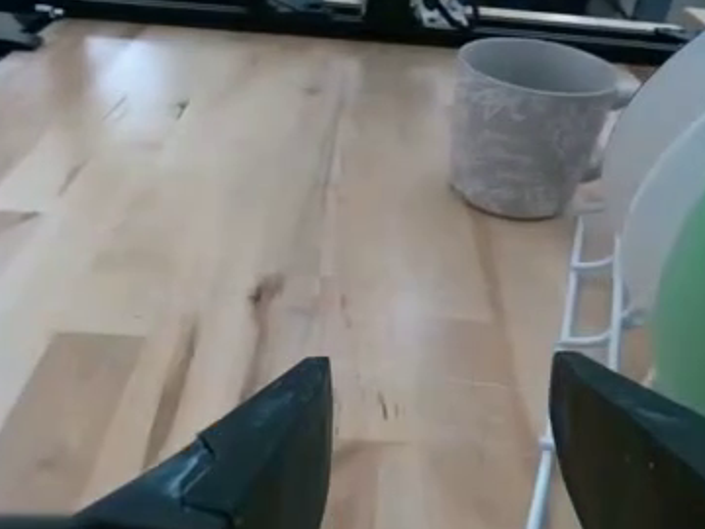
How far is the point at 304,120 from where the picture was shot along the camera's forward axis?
53.5cm

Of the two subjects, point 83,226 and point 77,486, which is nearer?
point 77,486

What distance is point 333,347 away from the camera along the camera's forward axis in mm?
317

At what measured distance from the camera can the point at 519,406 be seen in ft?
0.960

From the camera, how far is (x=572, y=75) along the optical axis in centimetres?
43.6

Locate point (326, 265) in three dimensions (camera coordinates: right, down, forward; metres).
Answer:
(-0.015, 0.001, 0.373)

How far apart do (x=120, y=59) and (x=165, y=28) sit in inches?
4.28

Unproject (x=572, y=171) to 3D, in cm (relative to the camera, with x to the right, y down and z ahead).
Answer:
(14.1, -5.9, 40.3)

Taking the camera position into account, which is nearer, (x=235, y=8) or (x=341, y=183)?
(x=341, y=183)

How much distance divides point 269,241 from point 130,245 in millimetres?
81

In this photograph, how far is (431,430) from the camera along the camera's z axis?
279 mm

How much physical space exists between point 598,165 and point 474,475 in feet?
0.884

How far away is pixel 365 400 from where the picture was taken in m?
0.291

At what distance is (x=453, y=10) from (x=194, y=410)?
62.2cm

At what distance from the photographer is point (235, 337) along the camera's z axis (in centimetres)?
32.0

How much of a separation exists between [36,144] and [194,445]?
462 mm

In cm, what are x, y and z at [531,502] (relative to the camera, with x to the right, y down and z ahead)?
(7.3, 9.7, 25.2)

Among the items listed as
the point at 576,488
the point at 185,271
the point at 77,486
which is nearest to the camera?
the point at 576,488

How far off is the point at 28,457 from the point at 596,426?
244 mm

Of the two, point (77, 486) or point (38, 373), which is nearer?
point (77, 486)

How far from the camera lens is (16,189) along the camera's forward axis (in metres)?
0.419

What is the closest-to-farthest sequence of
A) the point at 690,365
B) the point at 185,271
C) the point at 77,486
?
the point at 690,365
the point at 77,486
the point at 185,271

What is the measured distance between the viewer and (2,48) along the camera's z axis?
24.61 inches
